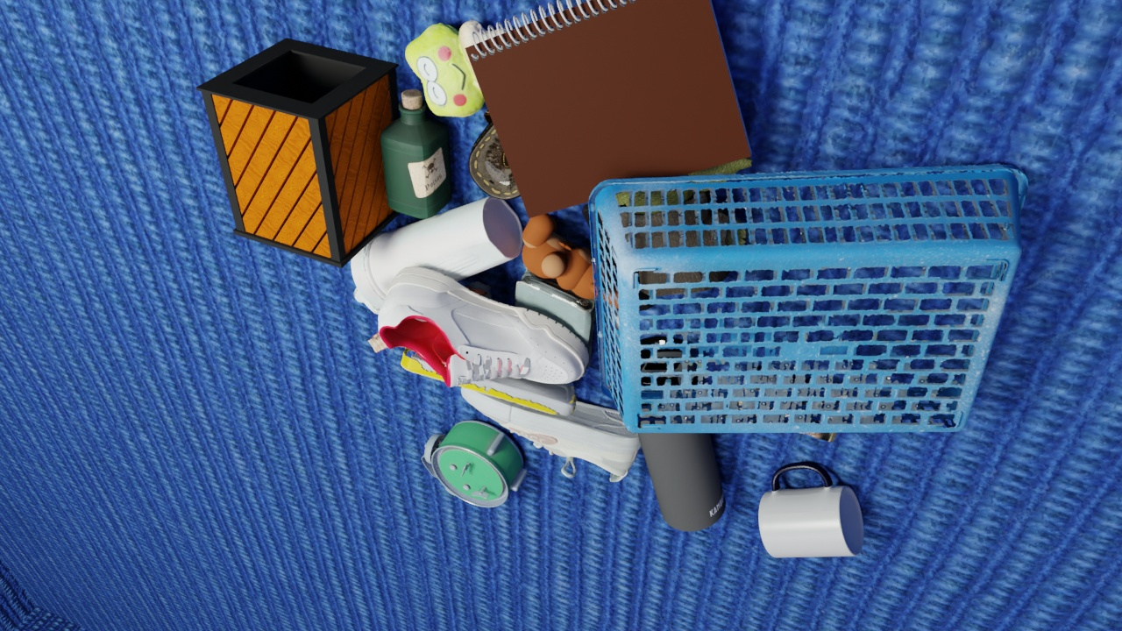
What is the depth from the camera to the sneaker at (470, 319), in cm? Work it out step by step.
Edges: (385, 297), (581, 377)
Real size across the view: about 23.2 cm
Size in the image = sqrt((581 - 385)^2 + (377 - 297)^2) = 212 px
Focal length: about 800 px
Depth = focal length * real size / size in the image = 800 * 23.2 / 212 = 87.5 cm
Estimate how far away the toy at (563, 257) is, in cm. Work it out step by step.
Edges: (523, 229), (596, 294)
Real size across the view: about 10.3 cm
Size in the image = sqrt((596 - 523)^2 + (294 - 229)^2) = 98 px
Depth = focal length * real size / size in the image = 800 * 10.3 / 98 = 84.1 cm
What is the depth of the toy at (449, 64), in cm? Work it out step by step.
Edges: (427, 27), (464, 117)
Real size across the view: about 9.5 cm
Size in the image = sqrt((464 - 427)^2 + (117 - 27)^2) = 97 px
Depth = focal length * real size / size in the image = 800 * 9.5 / 97 = 78.4 cm
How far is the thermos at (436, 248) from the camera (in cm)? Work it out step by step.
Edges: (354, 284), (519, 220)
Real size across the view: about 20.3 cm
Size in the image = sqrt((519 - 354)^2 + (284 - 220)^2) = 177 px
Depth = focal length * real size / size in the image = 800 * 20.3 / 177 = 91.8 cm
